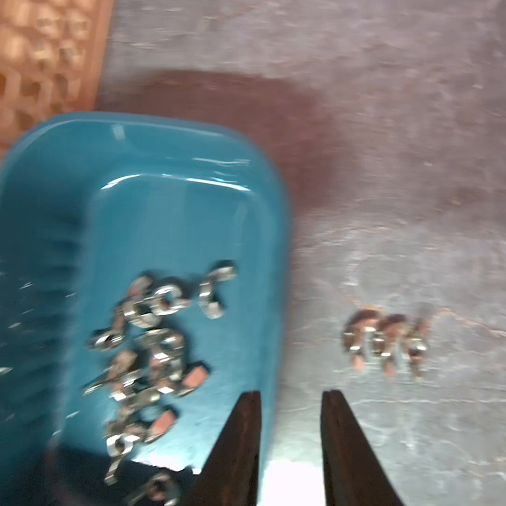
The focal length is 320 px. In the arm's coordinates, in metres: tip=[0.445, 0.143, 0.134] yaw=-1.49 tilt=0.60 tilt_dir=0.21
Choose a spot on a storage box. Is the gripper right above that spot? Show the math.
Storage box: pixel (134, 141)
Where the gripper would land: (303, 338)
Offset right in the picture ≈ -0.101 m
Offset up in the picture ≈ 0.113 m
Picture right, in the arm's axes = (cos(yaw), sin(yaw)) = (cos(-1.49), sin(-1.49)) = (0.081, -0.997)
Picture up, in the arm's axes = (-sin(yaw), cos(yaw)) = (0.997, 0.081)
Move = offset right × picture right + offset up × picture up = -0.101 × (0.081, -0.997) + 0.113 × (0.997, 0.081) = (0.104, 0.110) m
New position = tip + move = (0.445, 0.143) + (0.104, 0.110) = (0.549, 0.253) m
Distance to move = √(0.104² + 0.110²) = 0.151 m
Lined up (within 0.02 m)? 0.151 ≥ 0.02, so no
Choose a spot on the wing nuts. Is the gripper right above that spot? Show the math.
Wing nuts: pixel (163, 340)
Where the gripper would land: (303, 338)
Offset right in the picture ≈ -0.095 m
Offset up in the picture ≈ -0.002 m
Picture right, in the arm's axes = (cos(yaw), sin(yaw)) = (cos(-1.49), sin(-1.49)) = (0.081, -0.997)
Picture up, in the arm's axes = (-sin(yaw), cos(yaw)) = (0.997, 0.081)
Move = offset right × picture right + offset up × picture up = -0.095 × (0.081, -0.997) + (-0.002) × (0.997, 0.081) = (-0.010, 0.095) m
New position = tip + move = (0.445, 0.143) + (-0.010, 0.095) = (0.435, 0.238) m
Distance to move = √((-0.010)² + 0.095²) = 0.096 m
Lined up (within 0.02 m)? 0.096 ≥ 0.02, so no
